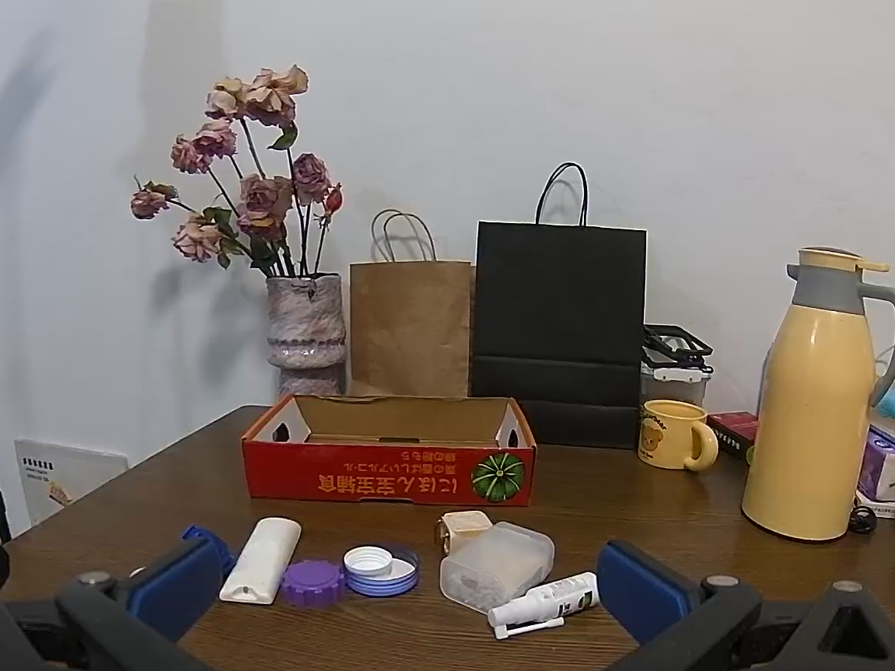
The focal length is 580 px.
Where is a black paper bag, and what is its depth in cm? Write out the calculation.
Position in the image: (557, 292)
Edges: (474, 299), (643, 307)
Apparent size = √((643 - 474)² + (307 - 299)²) = 169 px
True size ≈ 25.0 cm
Distance from the camera = focal length · true size / apparent size = 580 · 25.0 / 169 = 85.8 cm
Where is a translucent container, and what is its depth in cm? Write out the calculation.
Position in the image: (510, 559)
Edges: (447, 597), (546, 536)
Apparent size = √((546 - 447)² + (597 - 536)²) = 116 px
True size ≈ 9.9 cm
Distance from the camera = focal length · true size / apparent size = 580 · 9.9 / 116 = 49.5 cm
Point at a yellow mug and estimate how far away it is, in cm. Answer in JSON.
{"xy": [674, 426], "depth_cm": 73.0}
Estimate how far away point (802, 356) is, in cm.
49.9
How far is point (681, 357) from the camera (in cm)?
79.6
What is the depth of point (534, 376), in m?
0.845
